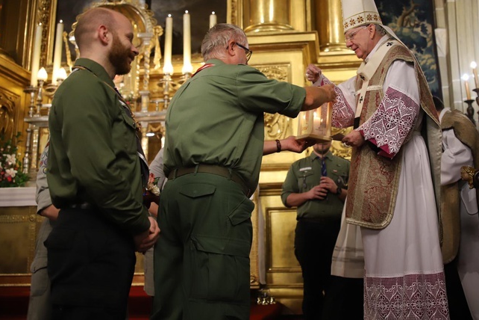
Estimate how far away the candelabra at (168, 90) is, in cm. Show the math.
Edge pixels: (179, 82), (163, 109)
Physical size ≈ 32.5 cm
Apparent size = √((179 − 163)² + (109 − 82)²) = 31 px
Focal length ≈ 580 px
Distance = focal length × physical size ÷ apparent size = 580 × 32.5 ÷ 31 = 608.1 cm
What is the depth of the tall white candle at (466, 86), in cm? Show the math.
Edge pixels: (465, 73), (468, 99)
Physical size ≈ 31.0 cm
Apparent size = √((468 − 465)² + (99 − 73)²) = 26 px
Distance = focal length × physical size ÷ apparent size = 580 × 31.0 ÷ 26 = 691.5 cm
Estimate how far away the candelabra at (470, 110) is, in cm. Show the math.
Edge pixels: (473, 99), (475, 125)
Physical size ≈ 31.6 cm
Apparent size = √((475 − 473)² + (125 − 99)²) = 26 px
Distance = focal length × physical size ÷ apparent size = 580 × 31.6 ÷ 26 = 704.9 cm
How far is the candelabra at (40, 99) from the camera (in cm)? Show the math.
Edge pixels: (41, 79), (39, 115)
Physical size ≈ 36.3 cm
Apparent size = √((41 − 39)² + (115 − 79)²) = 36 px
Distance = focal length × physical size ÷ apparent size = 580 × 36.3 ÷ 36 = 584.8 cm
